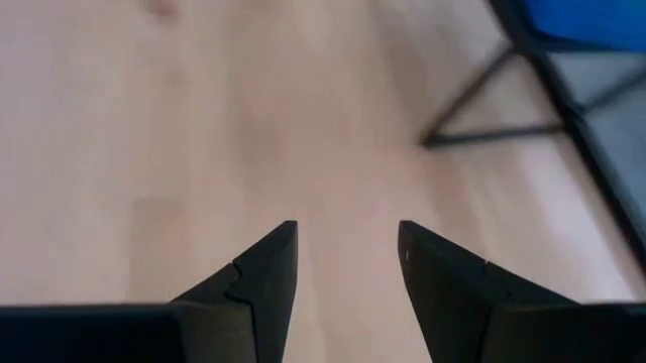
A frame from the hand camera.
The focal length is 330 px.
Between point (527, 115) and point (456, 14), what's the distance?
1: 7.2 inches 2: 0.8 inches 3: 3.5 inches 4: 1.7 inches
1
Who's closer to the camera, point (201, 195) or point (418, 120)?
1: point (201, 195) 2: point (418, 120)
1
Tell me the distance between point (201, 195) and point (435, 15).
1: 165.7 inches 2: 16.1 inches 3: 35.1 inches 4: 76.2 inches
2
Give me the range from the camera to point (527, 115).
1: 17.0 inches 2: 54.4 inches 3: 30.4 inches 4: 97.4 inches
1
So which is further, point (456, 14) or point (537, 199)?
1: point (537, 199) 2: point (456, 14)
2
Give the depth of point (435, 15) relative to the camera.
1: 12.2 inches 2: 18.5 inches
2
